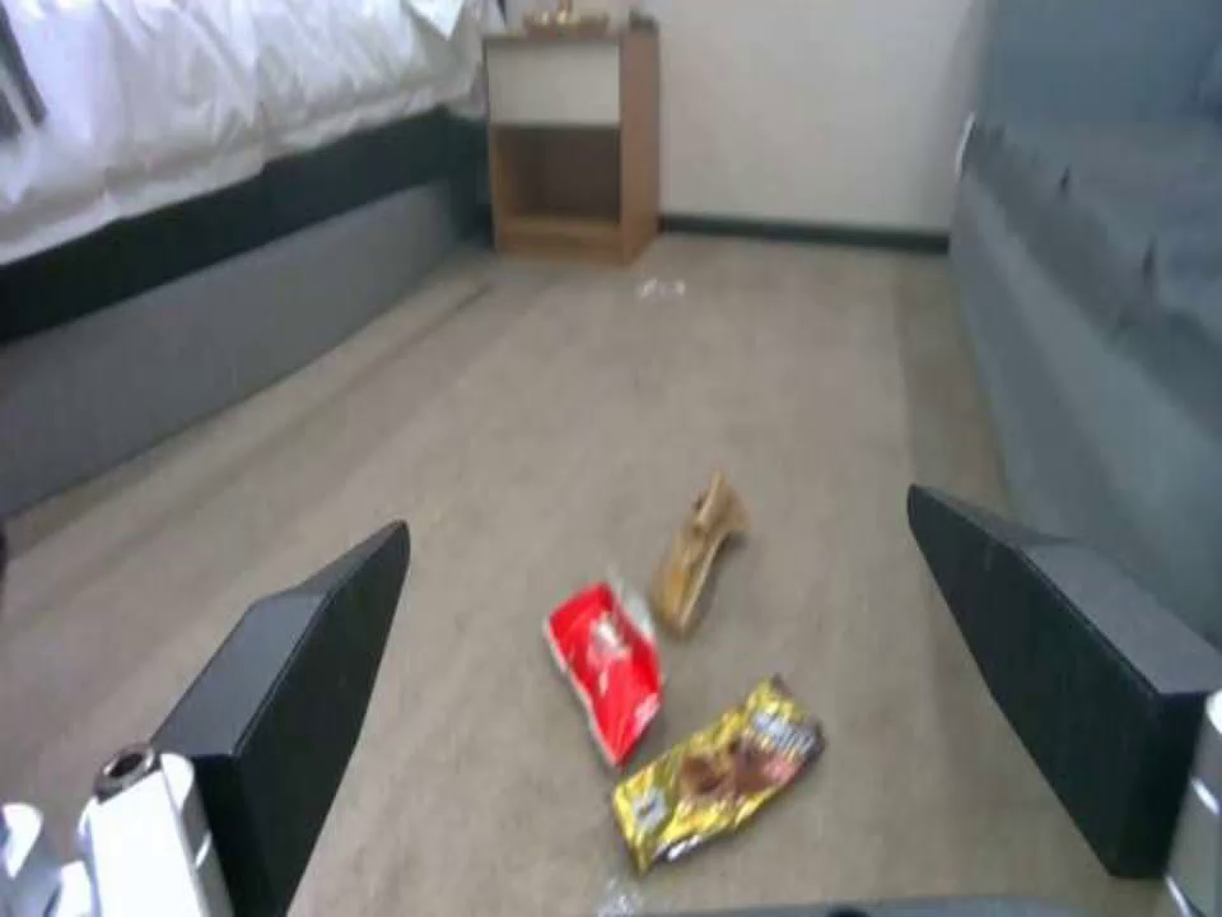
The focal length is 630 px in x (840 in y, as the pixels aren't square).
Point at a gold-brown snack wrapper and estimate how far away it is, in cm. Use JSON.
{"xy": [698, 794], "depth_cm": 52.0}
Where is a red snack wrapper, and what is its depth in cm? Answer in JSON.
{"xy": [605, 651], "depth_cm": 59.7}
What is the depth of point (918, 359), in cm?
119.8
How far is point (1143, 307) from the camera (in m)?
0.472
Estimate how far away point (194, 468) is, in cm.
95.5
